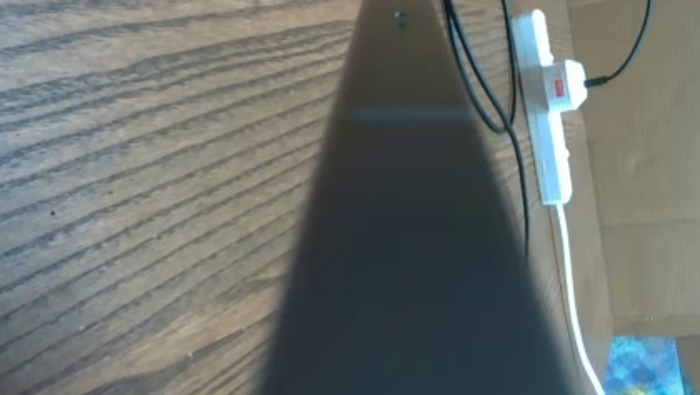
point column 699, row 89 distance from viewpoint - 31.3 in
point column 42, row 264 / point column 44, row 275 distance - 0.1 in
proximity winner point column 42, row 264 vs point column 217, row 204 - point column 42, row 264
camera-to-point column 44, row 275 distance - 5.5 in
